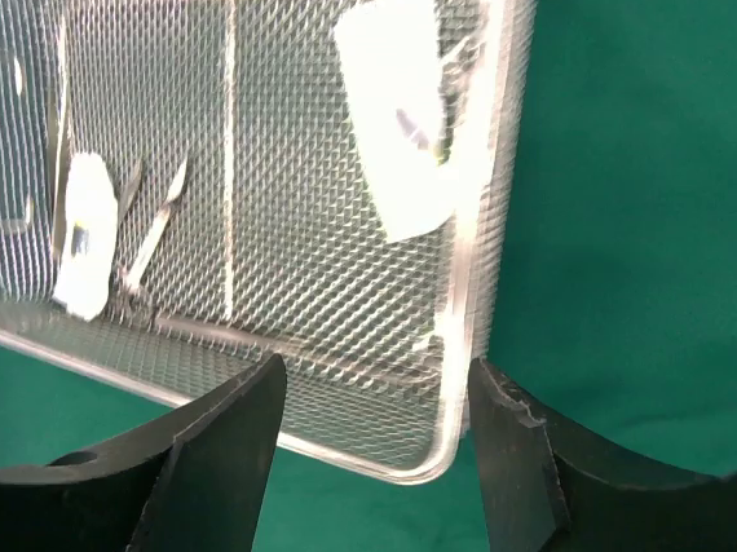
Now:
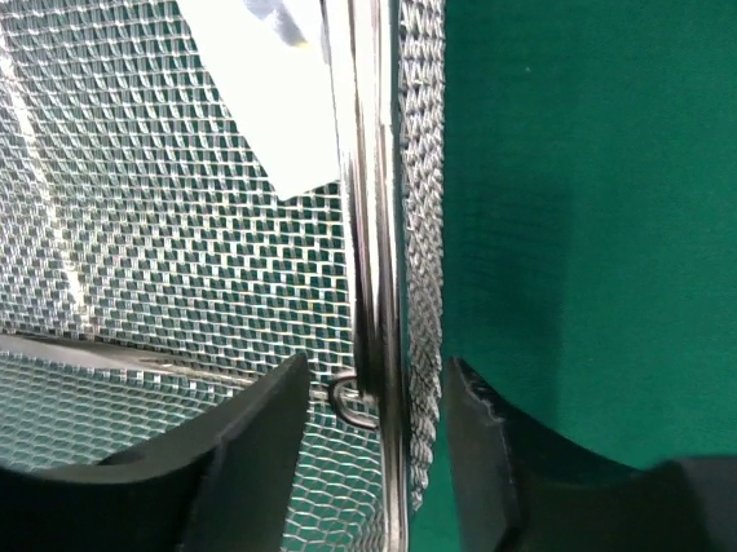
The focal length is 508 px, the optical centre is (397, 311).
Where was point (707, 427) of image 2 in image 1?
[677, 396]
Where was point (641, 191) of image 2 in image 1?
[642, 229]
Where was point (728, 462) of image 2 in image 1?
on the gripper
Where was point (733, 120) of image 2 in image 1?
[699, 192]
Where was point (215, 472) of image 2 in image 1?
on the gripper
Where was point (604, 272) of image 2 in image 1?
[615, 279]
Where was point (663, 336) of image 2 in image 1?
[650, 327]
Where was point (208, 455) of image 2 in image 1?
on the gripper
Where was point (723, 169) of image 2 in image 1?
[692, 220]
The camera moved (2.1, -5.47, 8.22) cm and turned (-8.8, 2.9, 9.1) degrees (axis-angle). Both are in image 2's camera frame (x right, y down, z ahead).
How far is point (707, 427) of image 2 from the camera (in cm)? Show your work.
Same point in image 1: (677, 396)
Lens distortion: small
With the camera's turn undone = (677, 396) rotated by (8.8, -2.9, -9.1) degrees = (646, 275)
Shift in y = 275 - 427 = -152 px
Pixels from centre = 275 - 311 = -36 px
Depth = (focal length * move down - pixels from centre * move ahead) / shift = (508 * (-5.47) - (-36) * 8.22) / (-152) = (-2778.76 - (-295.92)) / (-152) = -2482.84 / (-152) = 16.3 cm
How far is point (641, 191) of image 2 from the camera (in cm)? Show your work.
Same point in image 1: (642, 229)
Lens distortion: small
With the camera's turn undone = (642, 229) rotated by (8.8, -2.9, -9.1) degrees = (598, 112)
Shift in y = 112 - 191 = -79 px
Pixels from centre = 112 - 311 = -199 px
Depth = (focal length * move down - pixels from centre * move ahead) / shift = (508 * (-5.47) - (-199) * 8.22) / (-79) = (-2778.76 - (-1635.78)) / (-79) = -1142.98 / (-79) = 14.5 cm
